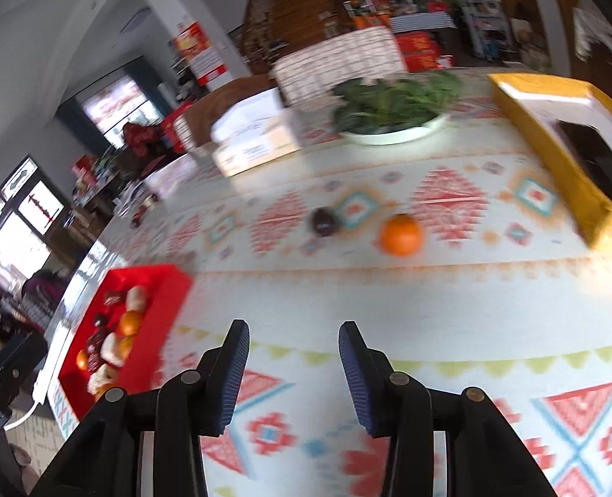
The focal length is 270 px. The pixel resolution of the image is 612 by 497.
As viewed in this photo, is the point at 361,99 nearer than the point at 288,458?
No

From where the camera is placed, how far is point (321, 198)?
0.291 meters

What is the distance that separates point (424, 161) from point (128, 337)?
0.379 meters

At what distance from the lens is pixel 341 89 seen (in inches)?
14.80

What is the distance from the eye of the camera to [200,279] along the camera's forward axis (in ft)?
0.948

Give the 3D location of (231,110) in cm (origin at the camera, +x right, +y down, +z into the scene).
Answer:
(-12.2, -23.5, 38.9)

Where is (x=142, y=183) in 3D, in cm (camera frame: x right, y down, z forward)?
(-66.2, -27.3, 90.6)

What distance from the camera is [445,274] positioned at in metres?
0.170

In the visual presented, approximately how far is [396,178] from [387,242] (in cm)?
10.6

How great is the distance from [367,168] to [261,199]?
0.143 meters

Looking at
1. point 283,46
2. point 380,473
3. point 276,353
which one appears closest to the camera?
point 380,473

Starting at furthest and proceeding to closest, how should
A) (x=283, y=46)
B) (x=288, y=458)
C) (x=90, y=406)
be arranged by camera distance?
(x=283, y=46) > (x=90, y=406) > (x=288, y=458)

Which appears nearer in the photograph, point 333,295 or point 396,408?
point 396,408

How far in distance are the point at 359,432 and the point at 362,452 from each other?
0.53 inches

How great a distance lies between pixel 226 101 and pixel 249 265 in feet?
2.716

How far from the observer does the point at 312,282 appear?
21.9 cm

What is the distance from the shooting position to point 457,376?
123mm

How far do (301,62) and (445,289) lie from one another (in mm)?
843

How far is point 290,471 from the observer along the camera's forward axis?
121 millimetres

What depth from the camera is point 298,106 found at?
0.586m

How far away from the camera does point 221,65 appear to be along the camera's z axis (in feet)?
6.657

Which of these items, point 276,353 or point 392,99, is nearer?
point 276,353

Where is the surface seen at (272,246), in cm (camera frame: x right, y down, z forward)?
(-3.4, -0.2, 27.2)
